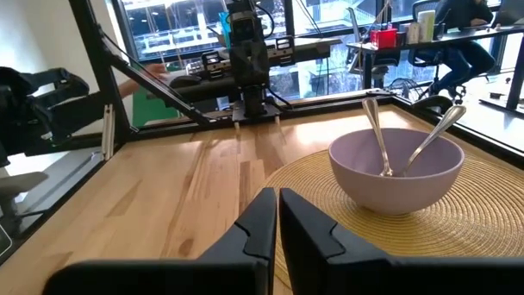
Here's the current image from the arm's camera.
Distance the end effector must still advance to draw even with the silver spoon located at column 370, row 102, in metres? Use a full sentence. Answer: Counting only the direction the gripper points, the silver spoon located at column 370, row 102 is ahead of the jaw tips by 0.314 m.
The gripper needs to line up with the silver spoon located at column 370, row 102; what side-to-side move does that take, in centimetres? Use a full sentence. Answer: Compared with the fingertips, the silver spoon located at column 370, row 102 sits off to the side by 16.0 cm to the right.
